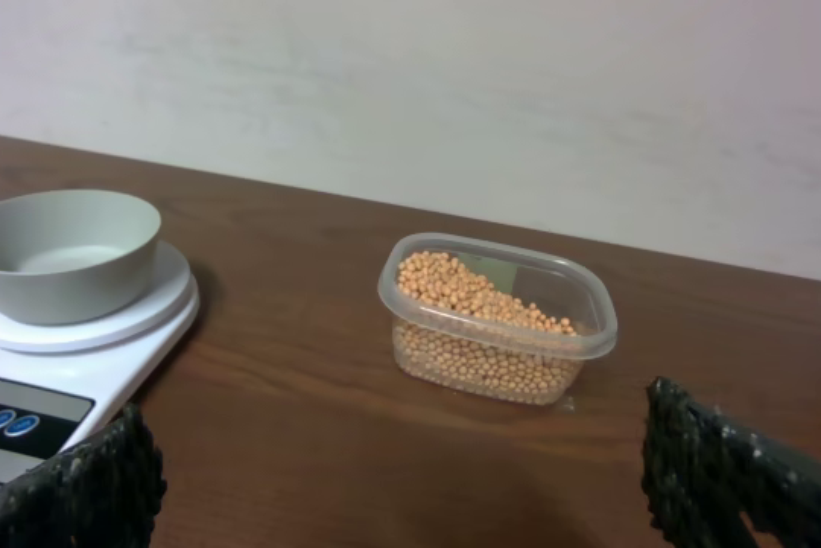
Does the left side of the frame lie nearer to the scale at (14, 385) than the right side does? Yes
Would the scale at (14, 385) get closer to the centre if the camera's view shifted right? No
